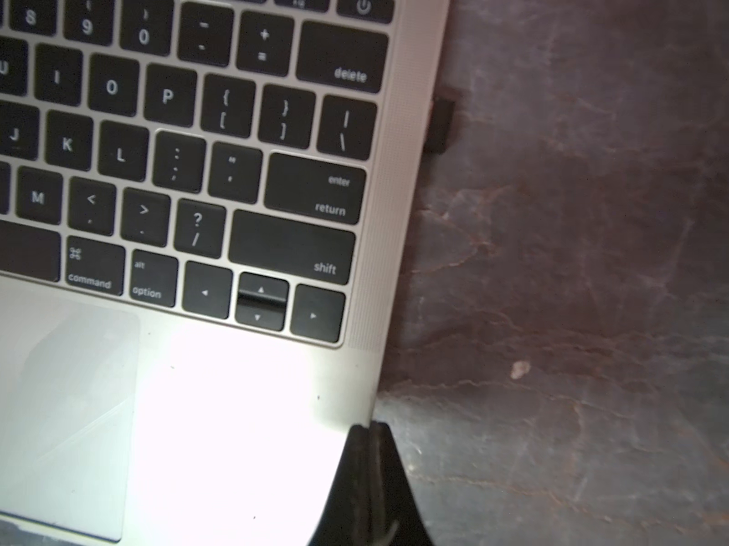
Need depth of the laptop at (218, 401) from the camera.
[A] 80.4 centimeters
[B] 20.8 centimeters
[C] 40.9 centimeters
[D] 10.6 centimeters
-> D
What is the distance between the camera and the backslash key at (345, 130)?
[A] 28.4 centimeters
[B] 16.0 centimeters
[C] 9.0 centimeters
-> C
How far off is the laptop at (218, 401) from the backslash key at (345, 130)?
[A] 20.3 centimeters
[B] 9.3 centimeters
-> B
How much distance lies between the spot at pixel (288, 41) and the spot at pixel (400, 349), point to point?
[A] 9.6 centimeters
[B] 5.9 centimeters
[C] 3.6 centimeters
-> A
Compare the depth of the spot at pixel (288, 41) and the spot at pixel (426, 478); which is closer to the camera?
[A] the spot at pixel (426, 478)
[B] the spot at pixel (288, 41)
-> B
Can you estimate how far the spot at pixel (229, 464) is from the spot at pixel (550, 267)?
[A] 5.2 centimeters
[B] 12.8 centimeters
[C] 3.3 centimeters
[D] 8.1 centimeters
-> B
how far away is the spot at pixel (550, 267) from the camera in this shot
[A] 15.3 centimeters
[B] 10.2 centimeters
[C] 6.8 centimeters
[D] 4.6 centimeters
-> B
